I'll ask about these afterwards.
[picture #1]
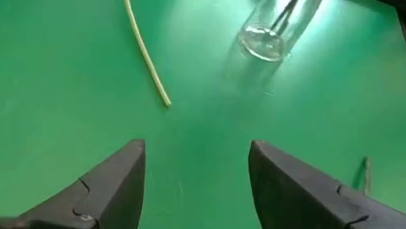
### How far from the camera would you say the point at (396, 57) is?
I'd say 449 millimetres.

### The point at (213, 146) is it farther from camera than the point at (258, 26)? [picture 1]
No

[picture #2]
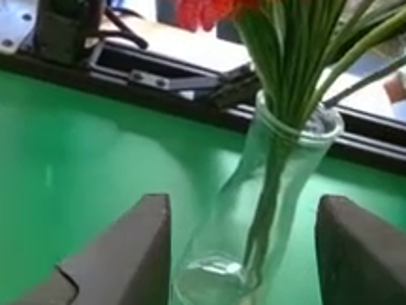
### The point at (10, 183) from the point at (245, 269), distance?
~172 millimetres

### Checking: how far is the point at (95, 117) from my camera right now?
It's roughly 496 millimetres from the lens.

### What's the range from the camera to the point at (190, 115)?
The depth is 532 millimetres.

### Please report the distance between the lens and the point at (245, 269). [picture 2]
It's about 352 millimetres away.

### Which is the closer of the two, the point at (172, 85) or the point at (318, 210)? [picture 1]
The point at (318, 210).

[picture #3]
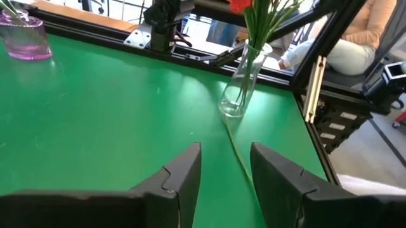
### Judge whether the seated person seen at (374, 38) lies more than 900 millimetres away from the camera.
Yes

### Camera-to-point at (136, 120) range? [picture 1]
Maybe 265 millimetres.

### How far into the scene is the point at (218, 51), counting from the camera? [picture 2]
621 millimetres.

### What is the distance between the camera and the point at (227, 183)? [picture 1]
It's roughly 265 millimetres from the lens.

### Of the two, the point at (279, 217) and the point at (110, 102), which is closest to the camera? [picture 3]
The point at (279, 217) is closest.

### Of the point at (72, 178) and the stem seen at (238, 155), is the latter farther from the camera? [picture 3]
Yes

